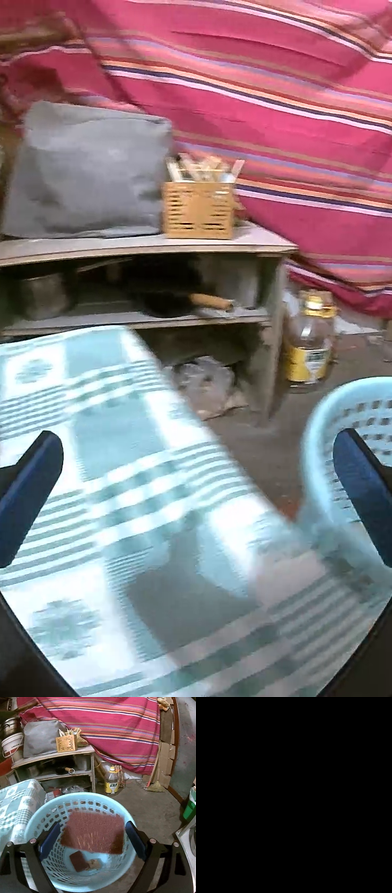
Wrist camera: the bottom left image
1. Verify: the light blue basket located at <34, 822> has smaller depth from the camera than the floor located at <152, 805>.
yes
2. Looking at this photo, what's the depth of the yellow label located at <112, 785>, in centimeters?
Estimated at 100 cm.
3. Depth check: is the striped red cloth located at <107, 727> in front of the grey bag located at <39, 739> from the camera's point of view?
no
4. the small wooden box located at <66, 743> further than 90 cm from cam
no
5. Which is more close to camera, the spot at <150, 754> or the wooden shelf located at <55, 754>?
The wooden shelf located at <55, 754> is in front.
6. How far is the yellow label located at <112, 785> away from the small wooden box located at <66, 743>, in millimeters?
Just about 628 mm.
